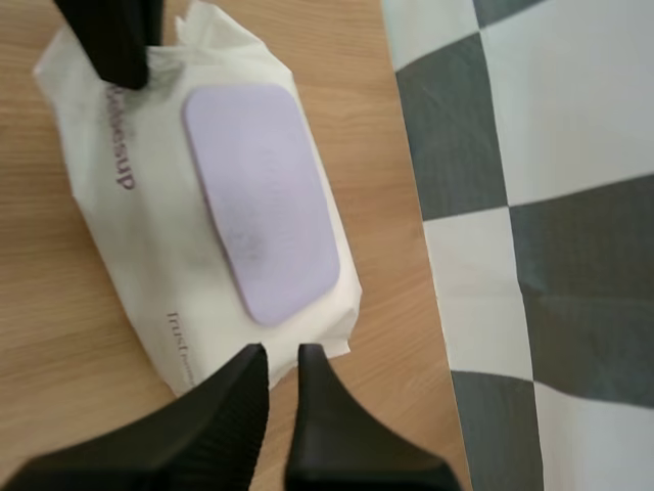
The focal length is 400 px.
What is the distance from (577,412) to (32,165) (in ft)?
1.312

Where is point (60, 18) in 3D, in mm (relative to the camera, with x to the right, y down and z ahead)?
(-144, -124, 211)

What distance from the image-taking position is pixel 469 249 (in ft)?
1.231

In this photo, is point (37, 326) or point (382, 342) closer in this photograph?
point (37, 326)

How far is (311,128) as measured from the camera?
1.047 ft

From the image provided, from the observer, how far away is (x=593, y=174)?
0.280 meters

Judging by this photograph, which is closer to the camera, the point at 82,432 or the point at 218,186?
the point at 218,186

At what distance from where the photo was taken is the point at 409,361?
37.0 cm

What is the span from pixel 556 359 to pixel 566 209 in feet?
0.401

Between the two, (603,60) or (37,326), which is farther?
(603,60)

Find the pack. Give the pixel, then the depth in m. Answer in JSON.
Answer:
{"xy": [153, 256], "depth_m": 0.176}

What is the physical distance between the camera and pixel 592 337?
29.1 cm

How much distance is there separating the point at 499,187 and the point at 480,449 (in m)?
0.262

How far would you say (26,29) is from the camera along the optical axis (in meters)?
0.201

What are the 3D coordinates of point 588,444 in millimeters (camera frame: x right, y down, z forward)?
(200, 151, 303)

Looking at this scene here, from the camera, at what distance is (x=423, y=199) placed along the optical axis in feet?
1.312

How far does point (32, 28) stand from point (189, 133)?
11.4 cm

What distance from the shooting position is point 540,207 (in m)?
0.323

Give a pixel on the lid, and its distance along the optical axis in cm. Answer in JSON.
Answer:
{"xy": [260, 199], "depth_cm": 19.1}
